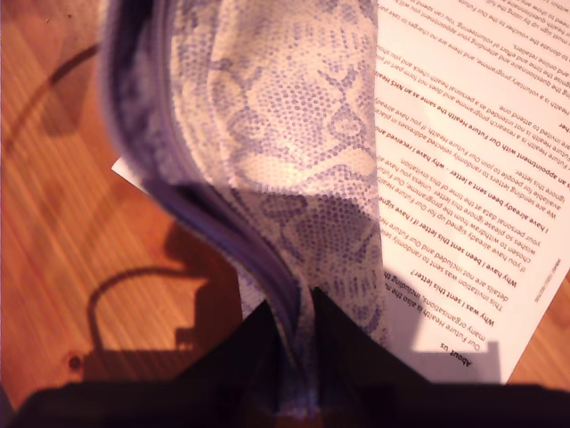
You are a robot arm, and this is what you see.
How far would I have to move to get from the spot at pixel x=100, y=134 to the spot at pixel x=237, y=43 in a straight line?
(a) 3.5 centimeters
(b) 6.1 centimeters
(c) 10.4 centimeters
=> (c)
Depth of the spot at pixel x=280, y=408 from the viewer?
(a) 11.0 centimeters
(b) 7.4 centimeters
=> (a)
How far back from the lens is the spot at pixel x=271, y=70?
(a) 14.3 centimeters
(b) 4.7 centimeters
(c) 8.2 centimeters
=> (a)
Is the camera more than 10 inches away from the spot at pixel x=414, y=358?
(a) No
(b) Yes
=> (a)
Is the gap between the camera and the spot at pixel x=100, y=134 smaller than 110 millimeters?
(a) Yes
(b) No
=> (b)
